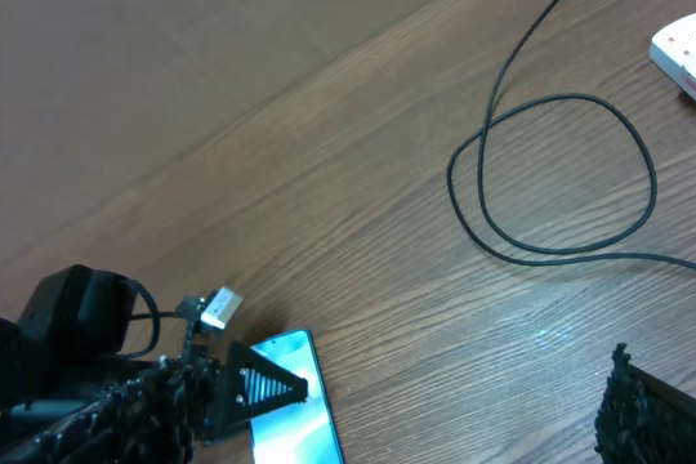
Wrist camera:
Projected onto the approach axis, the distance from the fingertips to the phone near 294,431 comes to 22.1 cm.
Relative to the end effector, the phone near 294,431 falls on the left.
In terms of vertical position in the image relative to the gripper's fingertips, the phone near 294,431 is further down.
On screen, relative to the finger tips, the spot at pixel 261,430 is lower.
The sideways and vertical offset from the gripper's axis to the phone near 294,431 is 11.2 cm to the left and 28.2 cm down.
